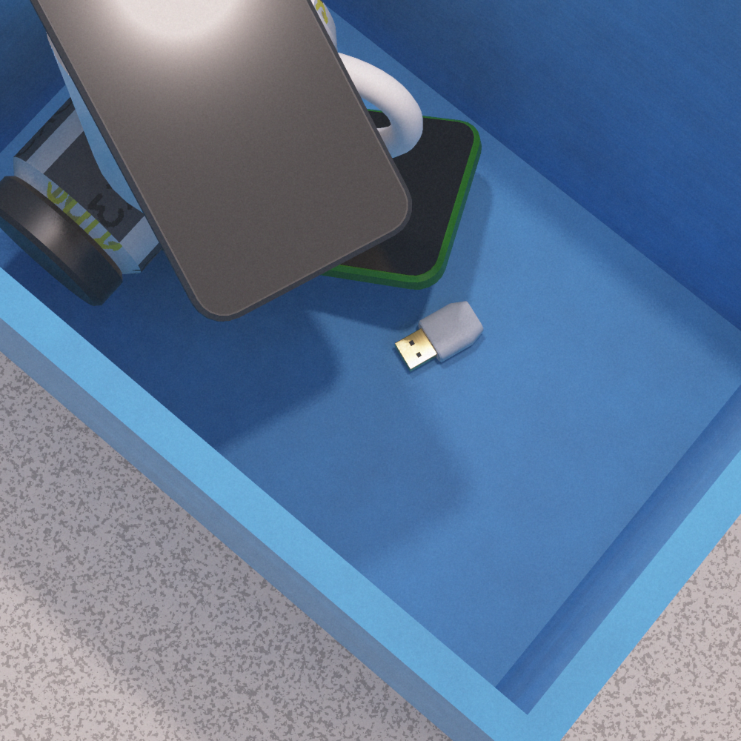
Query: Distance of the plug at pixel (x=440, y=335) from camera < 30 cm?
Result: No.
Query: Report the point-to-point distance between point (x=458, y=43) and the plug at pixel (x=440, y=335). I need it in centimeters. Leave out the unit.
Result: 10.9
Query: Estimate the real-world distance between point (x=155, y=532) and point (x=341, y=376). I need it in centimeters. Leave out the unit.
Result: 9.2
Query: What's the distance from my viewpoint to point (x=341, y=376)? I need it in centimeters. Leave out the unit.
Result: 60.1
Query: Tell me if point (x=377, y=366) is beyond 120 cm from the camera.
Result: No.
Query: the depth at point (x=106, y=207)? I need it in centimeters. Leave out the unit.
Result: 53.4
